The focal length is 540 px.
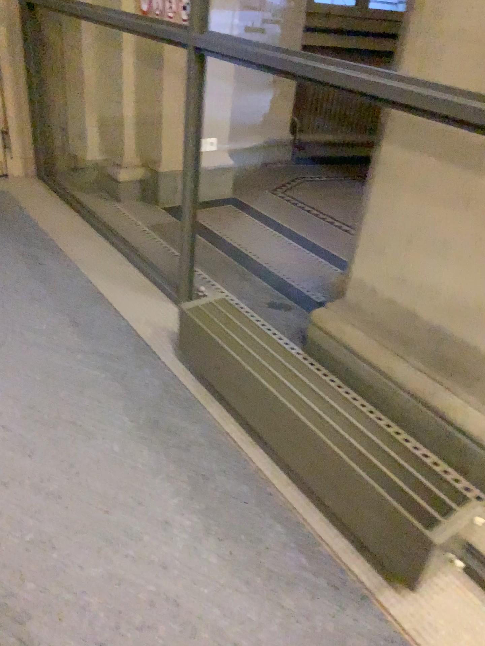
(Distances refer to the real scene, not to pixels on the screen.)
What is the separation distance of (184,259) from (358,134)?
3.24 m

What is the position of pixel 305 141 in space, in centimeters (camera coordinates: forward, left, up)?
(472, -56, 154)

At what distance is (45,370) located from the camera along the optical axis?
207 cm

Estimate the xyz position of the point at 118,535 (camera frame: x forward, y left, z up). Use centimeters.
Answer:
(149, 34, -61)

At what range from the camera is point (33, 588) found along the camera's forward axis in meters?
1.34

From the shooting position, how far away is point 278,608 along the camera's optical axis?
135 centimetres

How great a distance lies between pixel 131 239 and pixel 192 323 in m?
1.29

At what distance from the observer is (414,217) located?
1861 mm

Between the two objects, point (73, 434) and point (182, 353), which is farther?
point (182, 353)

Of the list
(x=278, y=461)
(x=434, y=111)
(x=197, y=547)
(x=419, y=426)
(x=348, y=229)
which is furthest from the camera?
(x=348, y=229)

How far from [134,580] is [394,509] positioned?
69 cm

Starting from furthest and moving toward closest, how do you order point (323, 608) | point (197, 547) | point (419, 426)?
point (419, 426) → point (197, 547) → point (323, 608)

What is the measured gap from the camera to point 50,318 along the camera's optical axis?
7.82 ft

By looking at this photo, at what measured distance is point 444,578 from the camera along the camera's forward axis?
1386mm

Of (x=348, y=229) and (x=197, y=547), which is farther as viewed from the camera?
(x=348, y=229)

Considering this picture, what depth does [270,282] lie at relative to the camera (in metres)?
2.86

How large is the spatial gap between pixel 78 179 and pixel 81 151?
0.19 meters

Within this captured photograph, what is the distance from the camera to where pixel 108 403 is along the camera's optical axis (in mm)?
1941

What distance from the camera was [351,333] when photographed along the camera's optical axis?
7.11 feet

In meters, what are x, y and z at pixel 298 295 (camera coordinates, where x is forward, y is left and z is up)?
(2.79, -0.29, 0.11)

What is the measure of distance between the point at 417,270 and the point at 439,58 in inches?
26.9

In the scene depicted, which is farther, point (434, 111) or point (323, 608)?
point (323, 608)

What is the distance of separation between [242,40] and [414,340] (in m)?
1.20
